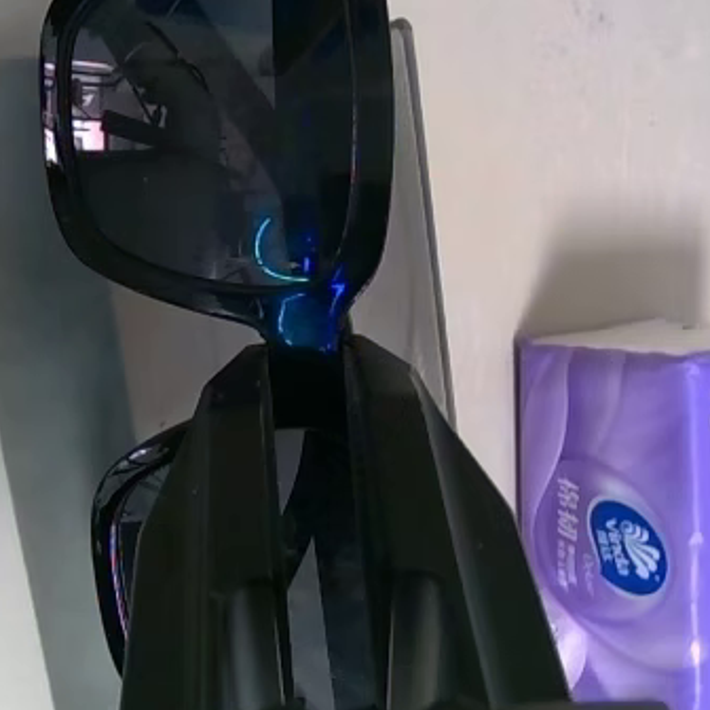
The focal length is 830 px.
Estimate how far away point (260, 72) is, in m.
0.123
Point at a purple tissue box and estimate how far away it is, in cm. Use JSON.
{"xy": [683, 533], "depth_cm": 22.3}
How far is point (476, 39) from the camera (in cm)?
25.8
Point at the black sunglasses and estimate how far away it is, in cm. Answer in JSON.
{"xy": [216, 117], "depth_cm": 12.5}
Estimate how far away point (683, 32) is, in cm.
32.3
